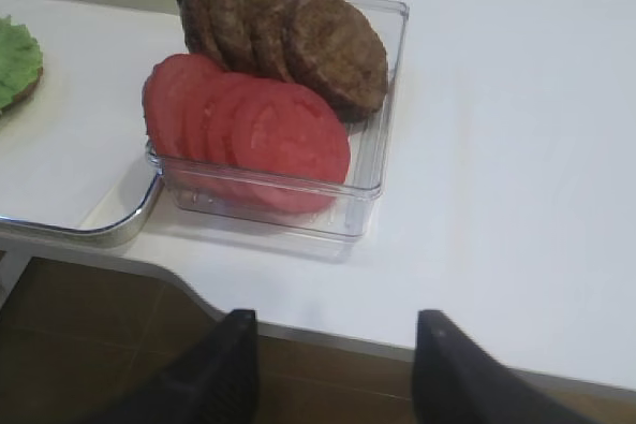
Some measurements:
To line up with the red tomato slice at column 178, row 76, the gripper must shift left.
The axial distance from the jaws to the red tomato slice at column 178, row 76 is 8.2 in.
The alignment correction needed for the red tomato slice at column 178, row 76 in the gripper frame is 3.5 in left and 1.8 in up.
